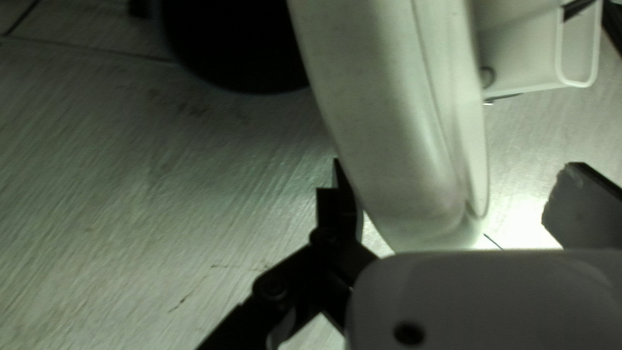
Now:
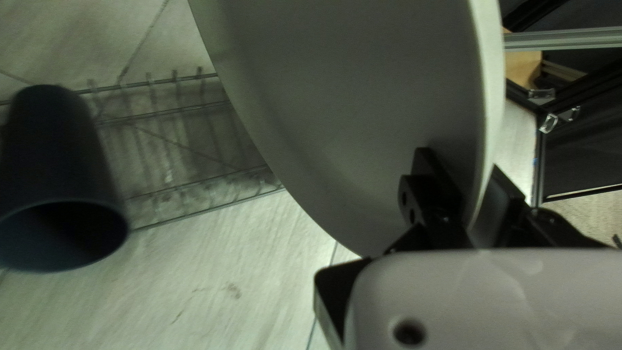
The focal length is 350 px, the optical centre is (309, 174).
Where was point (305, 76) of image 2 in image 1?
out of view
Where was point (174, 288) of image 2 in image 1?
[185, 258]
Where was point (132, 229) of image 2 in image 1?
[132, 149]
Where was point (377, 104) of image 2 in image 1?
out of view
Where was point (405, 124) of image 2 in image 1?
out of view
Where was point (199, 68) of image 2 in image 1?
out of view
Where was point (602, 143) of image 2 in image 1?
out of view
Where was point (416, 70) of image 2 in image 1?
out of view
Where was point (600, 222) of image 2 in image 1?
hidden
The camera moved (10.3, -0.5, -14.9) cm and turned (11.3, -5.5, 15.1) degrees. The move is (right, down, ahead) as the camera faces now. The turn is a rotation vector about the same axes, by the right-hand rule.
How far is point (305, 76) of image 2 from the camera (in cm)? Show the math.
Match in image 1: out of view, so can't triangulate
Estimated depth ≈ 21.3 cm
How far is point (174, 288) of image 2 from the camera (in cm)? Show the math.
Match in image 1: (185, 258)
Lens distortion: small
Corrected for the turn = (185, 258) rotated by (-11.3, 5.5, -15.1) degrees = (250, 359)
Parallax in x = 250 - 174 = 76 px
Pixels from centre = 250 - 309 = -59 px
Depth = (focal length × move right - pixels from centre × move ahead) / parallax = (350 × 10.3 - (-59) × (-14.9)) / 76 = (3605 - 879.1) / 76 = 2725.9 / 76 = 35.9 cm
